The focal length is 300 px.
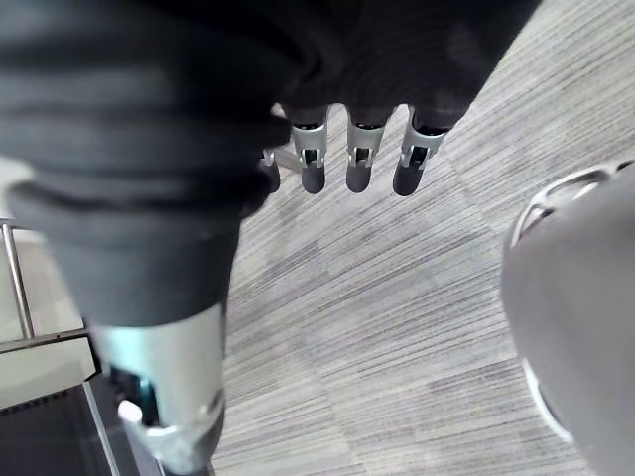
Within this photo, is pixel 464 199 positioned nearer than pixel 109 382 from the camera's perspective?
No

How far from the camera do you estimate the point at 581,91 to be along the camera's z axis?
449 mm

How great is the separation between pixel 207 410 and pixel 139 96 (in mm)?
71

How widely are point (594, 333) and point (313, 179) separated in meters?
0.169

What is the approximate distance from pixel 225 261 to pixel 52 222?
0.097ft

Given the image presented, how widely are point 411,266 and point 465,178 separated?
0.181m

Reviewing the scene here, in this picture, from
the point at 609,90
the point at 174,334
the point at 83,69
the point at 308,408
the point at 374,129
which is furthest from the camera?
the point at 308,408

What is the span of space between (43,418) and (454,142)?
120.1cm

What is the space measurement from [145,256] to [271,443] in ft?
2.763

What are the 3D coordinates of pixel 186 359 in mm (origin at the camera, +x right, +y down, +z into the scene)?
(-28, 24, 67)

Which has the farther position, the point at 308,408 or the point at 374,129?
the point at 308,408

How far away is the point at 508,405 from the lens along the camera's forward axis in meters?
0.501

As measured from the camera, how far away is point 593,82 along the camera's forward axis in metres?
0.442

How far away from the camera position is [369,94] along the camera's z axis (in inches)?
3.17

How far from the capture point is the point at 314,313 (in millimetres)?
681

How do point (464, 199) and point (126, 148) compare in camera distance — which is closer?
point (126, 148)

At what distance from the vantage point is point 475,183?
0.519m

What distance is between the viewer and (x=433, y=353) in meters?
0.558

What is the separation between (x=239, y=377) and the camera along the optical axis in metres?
0.793

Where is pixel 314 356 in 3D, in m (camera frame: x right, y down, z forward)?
(0.009, 0.244, 0.682)

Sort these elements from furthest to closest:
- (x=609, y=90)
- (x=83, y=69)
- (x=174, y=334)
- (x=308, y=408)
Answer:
(x=308, y=408), (x=609, y=90), (x=174, y=334), (x=83, y=69)

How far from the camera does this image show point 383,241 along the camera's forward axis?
60.1 cm

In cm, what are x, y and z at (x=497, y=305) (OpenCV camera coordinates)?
(31.4, 9.5, 50.4)
